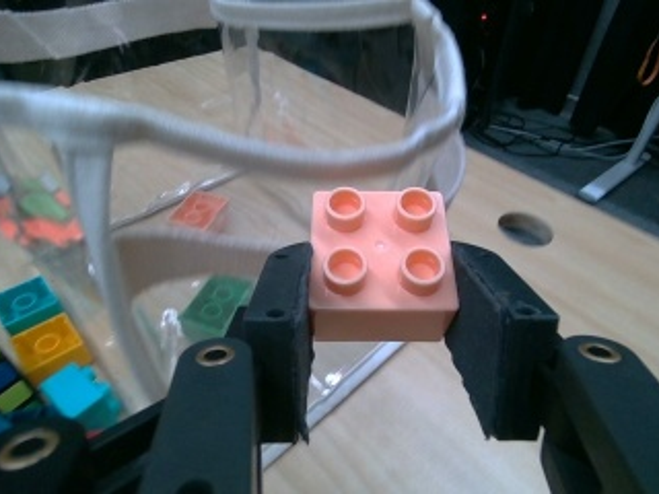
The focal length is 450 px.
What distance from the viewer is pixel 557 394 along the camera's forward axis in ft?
0.22

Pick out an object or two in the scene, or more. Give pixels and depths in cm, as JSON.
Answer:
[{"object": "green brick", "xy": [217, 303], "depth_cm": 30.0}, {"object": "orange brick", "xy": [196, 210], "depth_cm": 36.9}, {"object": "salmon-pink four-stud brick", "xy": [379, 266], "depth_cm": 9.8}]

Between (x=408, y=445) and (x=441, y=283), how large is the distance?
194 millimetres

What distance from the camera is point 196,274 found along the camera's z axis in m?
0.14

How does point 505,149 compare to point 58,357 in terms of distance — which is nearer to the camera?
point 58,357

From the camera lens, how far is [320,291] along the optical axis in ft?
0.31

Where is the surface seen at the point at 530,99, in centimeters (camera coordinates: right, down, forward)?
(94.1, -69.0, 206.7)

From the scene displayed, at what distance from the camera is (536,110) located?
81.38 inches

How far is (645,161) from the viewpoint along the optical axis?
172.5 centimetres

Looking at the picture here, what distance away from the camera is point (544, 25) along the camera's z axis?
6.093 feet

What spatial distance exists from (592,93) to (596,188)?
51.6cm

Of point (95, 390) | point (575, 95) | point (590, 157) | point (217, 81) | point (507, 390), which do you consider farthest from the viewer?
point (575, 95)

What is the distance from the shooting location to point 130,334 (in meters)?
0.13

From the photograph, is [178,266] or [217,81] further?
[217,81]

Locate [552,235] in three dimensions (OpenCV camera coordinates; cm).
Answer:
(20.5, -1.0, 40.3)

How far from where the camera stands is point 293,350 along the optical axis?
0.233 ft

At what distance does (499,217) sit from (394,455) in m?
0.26

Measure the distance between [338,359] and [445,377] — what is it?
7.0cm
